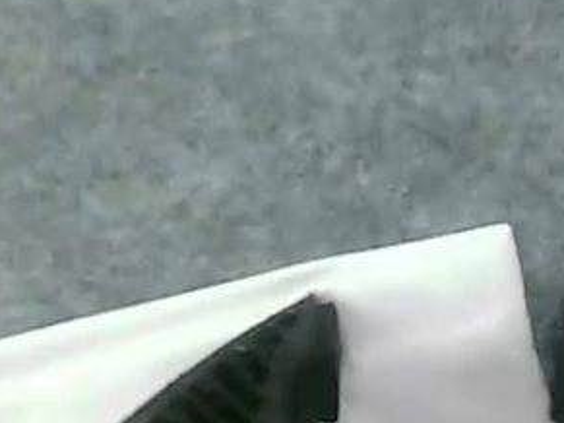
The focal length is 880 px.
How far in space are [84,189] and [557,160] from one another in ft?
0.204

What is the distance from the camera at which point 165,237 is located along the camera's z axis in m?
0.120

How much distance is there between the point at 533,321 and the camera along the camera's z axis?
0.119 meters

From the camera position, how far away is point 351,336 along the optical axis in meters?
0.122

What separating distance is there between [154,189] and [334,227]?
0.024 m

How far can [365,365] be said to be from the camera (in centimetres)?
12.2

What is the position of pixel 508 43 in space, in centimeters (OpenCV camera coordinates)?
(2.9, -2.1, 11.0)

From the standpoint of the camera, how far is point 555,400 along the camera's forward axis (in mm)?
118

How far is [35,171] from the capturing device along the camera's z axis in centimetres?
11.9

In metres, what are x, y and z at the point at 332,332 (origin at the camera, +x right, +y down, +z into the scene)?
(0.007, 0.016, 0.119)

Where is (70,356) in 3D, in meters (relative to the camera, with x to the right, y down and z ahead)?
(-0.028, 0.020, 0.124)

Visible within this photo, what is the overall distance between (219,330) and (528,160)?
0.048 metres

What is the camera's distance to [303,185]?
0.382ft

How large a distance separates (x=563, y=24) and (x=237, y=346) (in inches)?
2.31

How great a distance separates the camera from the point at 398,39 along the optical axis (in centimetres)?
11.1

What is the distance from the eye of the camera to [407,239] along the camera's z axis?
117mm

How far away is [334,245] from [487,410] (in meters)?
0.033
